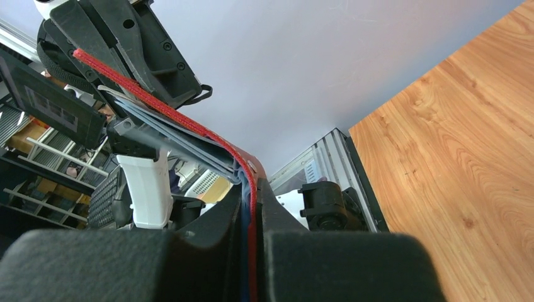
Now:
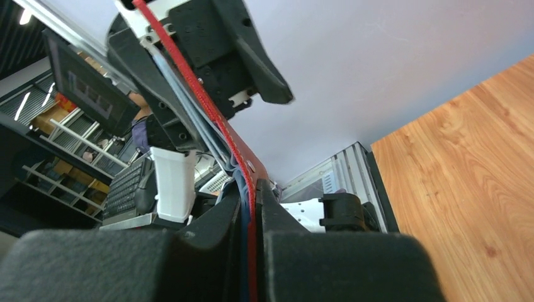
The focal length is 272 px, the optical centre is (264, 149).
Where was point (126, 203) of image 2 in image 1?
[105, 216]
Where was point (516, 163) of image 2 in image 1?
[486, 133]
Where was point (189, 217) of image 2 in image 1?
[169, 223]
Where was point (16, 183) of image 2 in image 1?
[0, 207]
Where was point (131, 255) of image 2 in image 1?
on the gripper
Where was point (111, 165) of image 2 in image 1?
[97, 178]
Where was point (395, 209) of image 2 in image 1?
[376, 191]
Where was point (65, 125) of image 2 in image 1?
[44, 142]
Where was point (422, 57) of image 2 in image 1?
[388, 37]
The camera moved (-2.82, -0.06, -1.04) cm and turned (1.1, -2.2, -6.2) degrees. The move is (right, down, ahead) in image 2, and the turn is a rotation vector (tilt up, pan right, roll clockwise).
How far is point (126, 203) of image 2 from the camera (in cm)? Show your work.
Match in image 1: (105, 216)
Lens distortion: small
Corrected for the turn = (105, 216) rotated by (-1.1, 2.2, 6.2) degrees = (112, 203)
Parallax in x = 112 - 126 = -14 px
Pixels from centre = 112 - 264 = -152 px
Depth = (focal length × move right - pixels from centre × move ahead) / parallax = (272 × (-2.82) - (-152) × (-1.04)) / (-14) = (-767.04 - 158.08) / (-14) = -925.12 / (-14) = 66.1 cm
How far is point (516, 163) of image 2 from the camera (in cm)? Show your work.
Match in image 1: (486, 133)
Lens distortion: small
Corrected for the turn = (486, 133) rotated by (-1.1, 2.2, 6.2) degrees = (504, 163)
Parallax in x = 504 - 516 = -12 px
Pixels from centre = 504 - 264 = 240 px
Depth = (focal length × move right - pixels from centre × move ahead) / parallax = (272 × (-2.82) - 240 × (-1.04)) / (-12) = (-767.04 - (-249.6)) / (-12) = -517.44 / (-12) = 43.1 cm
